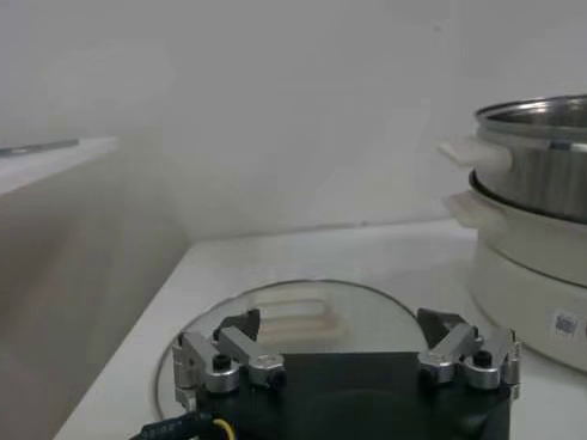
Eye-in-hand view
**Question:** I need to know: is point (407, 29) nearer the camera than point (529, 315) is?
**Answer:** no

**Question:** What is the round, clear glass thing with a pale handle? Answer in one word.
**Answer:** Lid

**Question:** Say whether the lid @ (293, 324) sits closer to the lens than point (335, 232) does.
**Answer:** yes

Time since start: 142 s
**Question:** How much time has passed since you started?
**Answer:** 142 seconds have passed since I started.

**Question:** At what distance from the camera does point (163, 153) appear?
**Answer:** Looks like 696 mm.

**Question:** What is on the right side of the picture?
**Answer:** It is a stacked pot with a steel tier above a cream-coloured base.

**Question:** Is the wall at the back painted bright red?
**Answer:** No, it's whitish.

